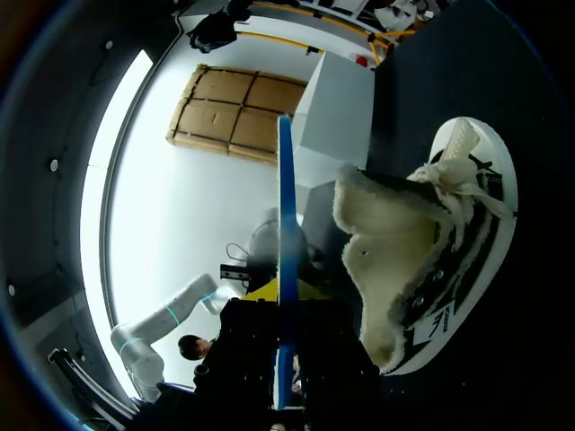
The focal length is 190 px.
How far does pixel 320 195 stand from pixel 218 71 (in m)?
1.573

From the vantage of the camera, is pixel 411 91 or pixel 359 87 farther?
pixel 359 87

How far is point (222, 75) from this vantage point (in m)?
1.275

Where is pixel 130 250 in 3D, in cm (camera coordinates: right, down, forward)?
(-151.4, 34.9, 132.8)

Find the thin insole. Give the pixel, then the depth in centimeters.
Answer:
[284, 224], 9.1 centimeters

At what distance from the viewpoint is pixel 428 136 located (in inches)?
7.41

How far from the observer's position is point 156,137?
4.386 ft

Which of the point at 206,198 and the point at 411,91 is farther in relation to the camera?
the point at 206,198

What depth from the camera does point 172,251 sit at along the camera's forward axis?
1.405m

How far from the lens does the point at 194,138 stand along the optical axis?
50.58 inches

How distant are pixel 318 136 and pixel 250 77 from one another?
58.01 inches

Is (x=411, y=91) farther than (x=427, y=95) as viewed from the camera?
Yes

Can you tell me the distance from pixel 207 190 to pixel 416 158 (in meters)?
1.484

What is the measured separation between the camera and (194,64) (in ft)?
4.356

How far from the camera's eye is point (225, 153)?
1.407 meters

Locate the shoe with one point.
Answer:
[422, 261]

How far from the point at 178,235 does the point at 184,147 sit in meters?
0.753

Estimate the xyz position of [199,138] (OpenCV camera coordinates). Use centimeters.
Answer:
(-70.4, -58.7, 129.0)

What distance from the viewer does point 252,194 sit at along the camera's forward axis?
4.887ft
